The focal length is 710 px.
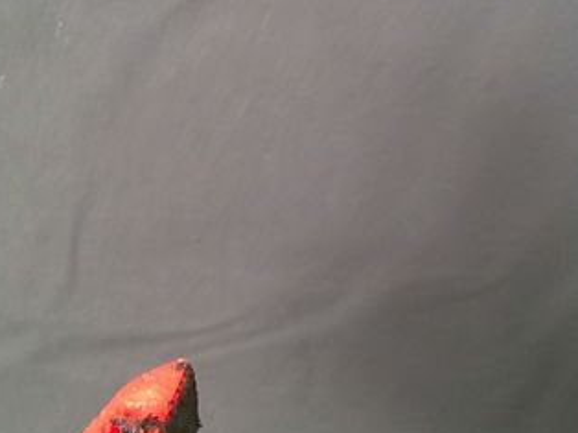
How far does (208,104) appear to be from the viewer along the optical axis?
20.1cm

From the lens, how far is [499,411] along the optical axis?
8.71 inches

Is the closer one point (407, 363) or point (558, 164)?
point (558, 164)

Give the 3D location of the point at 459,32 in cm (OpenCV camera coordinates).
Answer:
(4.6, -5.0, 18.9)

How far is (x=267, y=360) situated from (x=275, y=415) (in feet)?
0.07

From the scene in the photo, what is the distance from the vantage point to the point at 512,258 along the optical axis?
0.677 ft

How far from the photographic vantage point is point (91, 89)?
0.20 metres

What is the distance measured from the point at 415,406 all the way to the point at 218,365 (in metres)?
0.06

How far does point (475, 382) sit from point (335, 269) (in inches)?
2.27

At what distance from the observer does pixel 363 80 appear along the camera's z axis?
0.642 ft

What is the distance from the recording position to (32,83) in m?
0.20

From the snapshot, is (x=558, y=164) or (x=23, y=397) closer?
(x=558, y=164)

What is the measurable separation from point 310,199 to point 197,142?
36 millimetres

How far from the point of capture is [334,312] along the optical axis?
21.7 centimetres

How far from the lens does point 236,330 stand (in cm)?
22.1

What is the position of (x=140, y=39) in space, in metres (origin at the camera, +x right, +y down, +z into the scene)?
(-0.040, -0.048, 0.197)

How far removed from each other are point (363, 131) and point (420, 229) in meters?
0.03

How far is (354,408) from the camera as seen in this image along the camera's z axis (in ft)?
0.74

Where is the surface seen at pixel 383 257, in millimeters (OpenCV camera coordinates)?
(28, 12, 210)

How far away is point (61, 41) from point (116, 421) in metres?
0.14

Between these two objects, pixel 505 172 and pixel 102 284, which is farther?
pixel 102 284
